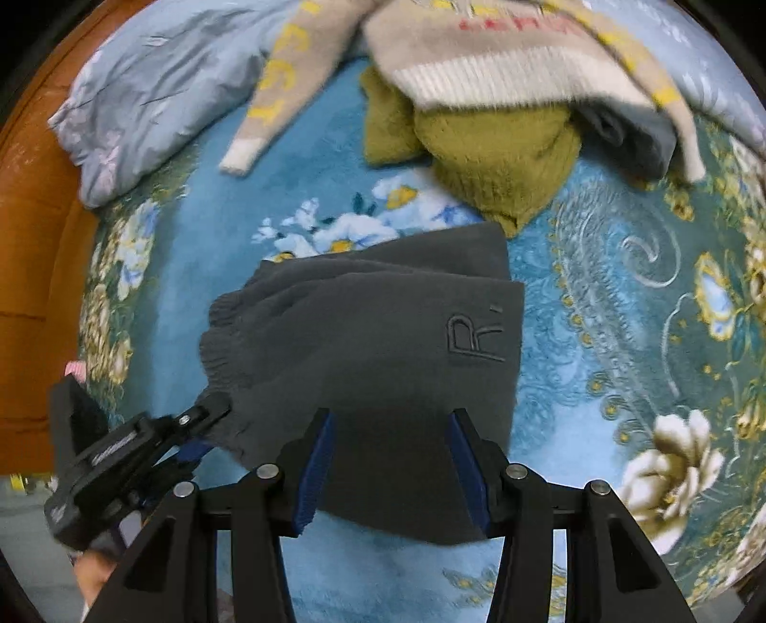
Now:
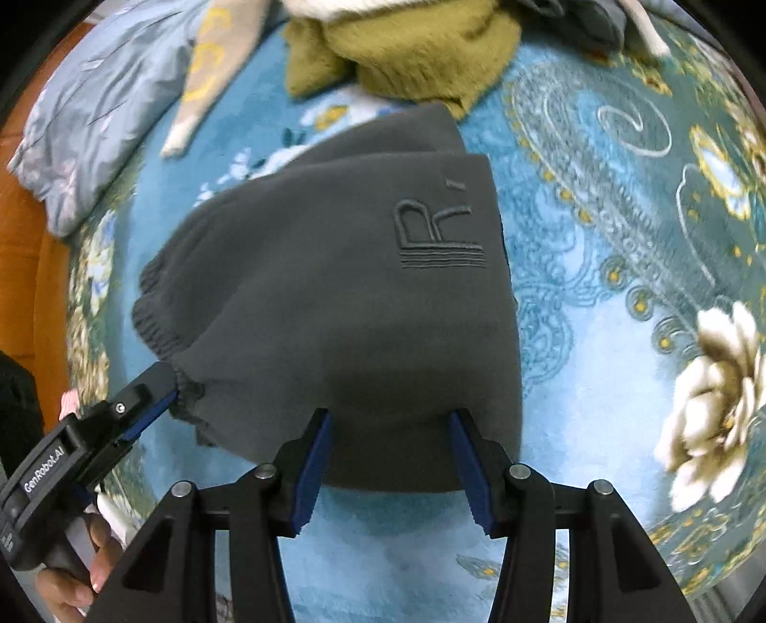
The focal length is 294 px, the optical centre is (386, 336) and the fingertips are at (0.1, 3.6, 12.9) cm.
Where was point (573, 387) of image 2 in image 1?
[548, 460]
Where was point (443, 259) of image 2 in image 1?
[476, 363]
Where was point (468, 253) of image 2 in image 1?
[494, 362]
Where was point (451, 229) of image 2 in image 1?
[486, 342]
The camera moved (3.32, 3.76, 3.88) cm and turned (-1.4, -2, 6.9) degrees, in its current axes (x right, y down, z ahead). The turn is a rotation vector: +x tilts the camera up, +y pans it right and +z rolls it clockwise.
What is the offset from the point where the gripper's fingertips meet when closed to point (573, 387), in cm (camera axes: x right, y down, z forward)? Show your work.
Match in image 1: (548, 460)
Lens distortion: too large to triangulate
Depth ≈ 15.9 cm
Right of the camera ≈ 12.0 cm
Down from the camera ≈ 3.2 cm
From the fingertips = (right, down, depth) − fingertips = (12.0, 3.2, 15.9) − (0.1, 3.6, 12.9) = (11.9, -0.4, 3.0) cm
If I closed now, would that point be between the fingertips? no
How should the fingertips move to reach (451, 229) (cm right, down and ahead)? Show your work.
Match in image 1: (486, 342)
Lens distortion: too large to triangulate
Depth ≈ 14.2 cm
Right of the camera ≈ 3.4 cm
Down from the camera ≈ -5.6 cm
From the fingertips = (right, down, depth) − fingertips = (3.4, -5.6, 14.2) − (0.1, 3.6, 12.9) = (3.3, -9.2, 1.3) cm
If I closed now, would that point be between the fingertips? no
